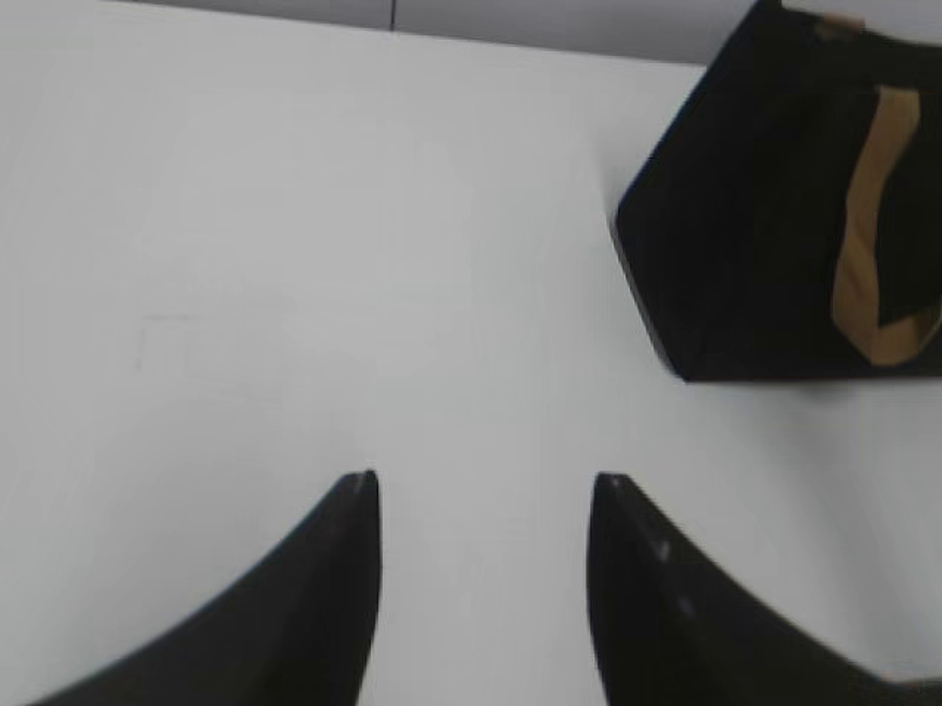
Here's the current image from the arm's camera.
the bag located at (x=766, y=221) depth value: 341 millimeters
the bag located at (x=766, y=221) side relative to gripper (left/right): right
